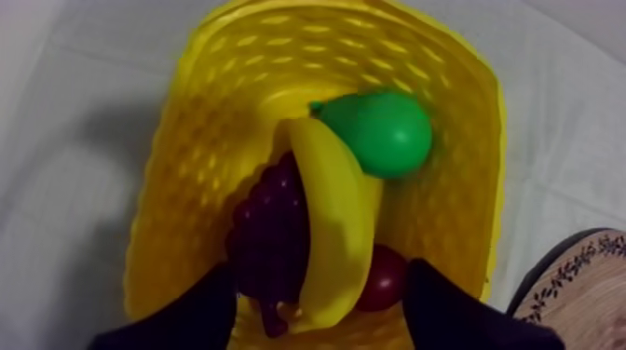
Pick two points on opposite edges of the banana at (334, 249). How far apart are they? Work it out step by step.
True size ~ 12.5 cm
Edge pixels: (332, 133), (336, 324)
Apparent size = sqrt((336 - 332)**2 + (324 - 133)**2) = 191 px
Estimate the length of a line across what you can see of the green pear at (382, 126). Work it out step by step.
True size ~ 7.2 cm
Edge pixels: (353, 94), (419, 167)
Apparent size = sqrt((419 - 353)**2 + (167 - 94)**2) = 98 px
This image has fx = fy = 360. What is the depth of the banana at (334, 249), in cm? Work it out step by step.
Distance = focal length * true size / apparent size = 360 * 12.5 / 191 = 23.6 cm
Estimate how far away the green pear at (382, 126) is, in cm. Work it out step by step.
Distance = focal length * true size / apparent size = 360 * 7.2 / 98 = 26.4 cm
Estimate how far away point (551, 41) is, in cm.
33.9
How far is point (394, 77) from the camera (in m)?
0.27
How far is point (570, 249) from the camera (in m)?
0.29
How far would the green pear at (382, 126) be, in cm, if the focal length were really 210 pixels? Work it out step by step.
Distance = focal length * true size / apparent size = 210 * 7.2 / 98 = 15.4 cm
